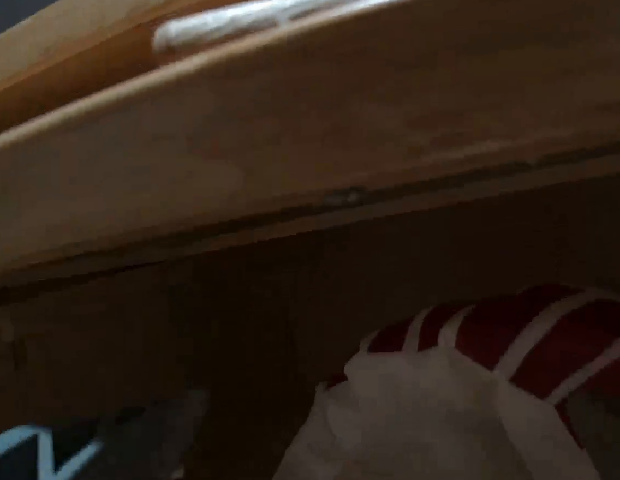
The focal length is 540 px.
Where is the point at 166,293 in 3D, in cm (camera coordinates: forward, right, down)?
(31.4, -8.4, 3.1)

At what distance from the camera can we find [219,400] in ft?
1.127

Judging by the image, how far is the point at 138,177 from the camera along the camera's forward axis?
0.219ft

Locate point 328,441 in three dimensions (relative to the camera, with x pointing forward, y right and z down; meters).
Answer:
(0.191, 0.006, 0.073)

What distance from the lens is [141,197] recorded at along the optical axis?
0.068 m

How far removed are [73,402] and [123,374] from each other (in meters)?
0.034

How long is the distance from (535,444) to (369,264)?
9.67 inches

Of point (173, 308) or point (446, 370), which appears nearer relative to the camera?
point (446, 370)

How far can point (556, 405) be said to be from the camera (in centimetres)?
14.8

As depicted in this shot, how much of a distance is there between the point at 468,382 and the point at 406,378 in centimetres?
2.2

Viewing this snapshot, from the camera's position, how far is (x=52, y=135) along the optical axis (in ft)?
0.226

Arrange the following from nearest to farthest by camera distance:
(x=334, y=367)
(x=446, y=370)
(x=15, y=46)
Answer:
(x=15, y=46), (x=446, y=370), (x=334, y=367)

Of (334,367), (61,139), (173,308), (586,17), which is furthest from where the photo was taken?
(334,367)

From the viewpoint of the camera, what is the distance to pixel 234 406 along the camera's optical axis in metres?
0.356

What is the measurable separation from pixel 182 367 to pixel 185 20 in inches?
10.75

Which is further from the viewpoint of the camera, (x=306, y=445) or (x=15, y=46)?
(x=306, y=445)

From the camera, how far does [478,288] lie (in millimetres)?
358

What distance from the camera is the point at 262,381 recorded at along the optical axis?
38.6 centimetres

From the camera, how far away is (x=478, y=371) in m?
0.160

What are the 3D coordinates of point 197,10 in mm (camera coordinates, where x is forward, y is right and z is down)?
(94, -20, -40)

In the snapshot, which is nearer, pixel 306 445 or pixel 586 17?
pixel 586 17

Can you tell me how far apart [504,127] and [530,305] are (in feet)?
0.418

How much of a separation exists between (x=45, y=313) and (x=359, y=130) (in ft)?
0.741
